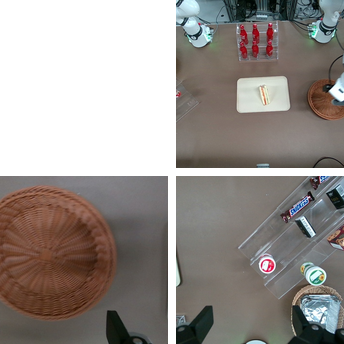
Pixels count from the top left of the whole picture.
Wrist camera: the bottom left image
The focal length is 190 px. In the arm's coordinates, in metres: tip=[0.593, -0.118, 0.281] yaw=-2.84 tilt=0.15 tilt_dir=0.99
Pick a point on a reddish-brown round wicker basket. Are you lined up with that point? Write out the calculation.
Reddish-brown round wicker basket: at (46, 252)
Spot straight below the gripper: (74, 244)
Error right in the picture ≈ -0.065 m
Error up in the picture ≈ -0.020 m
Picture right, in the arm's axes = (cos(yaw), sin(yaw)) = (cos(-2.84), sin(-2.84)) = (-0.955, -0.297)
Picture up, in the arm's axes = (-sin(yaw), cos(yaw)) = (0.297, -0.955)
Move = error right · picture right + error up · picture up = -0.065 · (-0.955, -0.297) + (-0.020) · (0.297, -0.955) = (0.056, 0.038) m
Target = tip + move = (0.593, -0.118) + (0.056, 0.038) = (0.649, -0.080) m
Distance to move = √(0.056² + 0.038²) = 0.068 m
Lined up (within 0.02 m)? 0.068 ≥ 0.02, so no
